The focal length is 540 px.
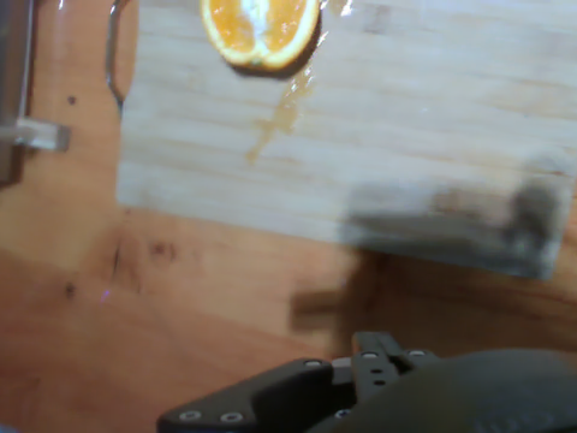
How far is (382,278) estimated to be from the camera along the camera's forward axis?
420 mm

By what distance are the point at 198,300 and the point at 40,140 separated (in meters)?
0.179

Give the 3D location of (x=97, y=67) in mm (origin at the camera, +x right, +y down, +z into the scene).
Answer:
(-151, -118, 431)

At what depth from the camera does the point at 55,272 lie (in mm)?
468

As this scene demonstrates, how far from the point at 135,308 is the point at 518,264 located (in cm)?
30.7

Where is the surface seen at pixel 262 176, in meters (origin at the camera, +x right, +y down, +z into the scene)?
(-0.020, -0.030, 0.411)

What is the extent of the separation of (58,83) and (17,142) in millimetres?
61

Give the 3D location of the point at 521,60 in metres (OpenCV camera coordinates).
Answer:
(0.156, -0.104, 0.369)

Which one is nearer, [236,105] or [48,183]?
[236,105]

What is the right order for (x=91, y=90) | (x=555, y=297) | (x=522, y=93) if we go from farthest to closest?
(x=91, y=90) > (x=555, y=297) > (x=522, y=93)

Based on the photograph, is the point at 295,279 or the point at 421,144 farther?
the point at 295,279

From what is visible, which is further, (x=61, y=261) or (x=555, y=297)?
(x=61, y=261)

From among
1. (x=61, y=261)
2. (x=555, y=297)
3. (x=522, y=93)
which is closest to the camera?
(x=522, y=93)

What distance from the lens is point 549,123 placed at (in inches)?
14.69

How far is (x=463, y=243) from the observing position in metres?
0.397

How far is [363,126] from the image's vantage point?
15.44 inches

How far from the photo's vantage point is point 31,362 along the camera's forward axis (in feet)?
1.600

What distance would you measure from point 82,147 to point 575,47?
0.371m

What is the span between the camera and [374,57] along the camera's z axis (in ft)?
1.255

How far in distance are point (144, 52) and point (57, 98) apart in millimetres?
91

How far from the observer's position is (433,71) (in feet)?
1.241

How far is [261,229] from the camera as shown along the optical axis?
42.2 cm

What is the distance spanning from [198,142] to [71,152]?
0.378 ft
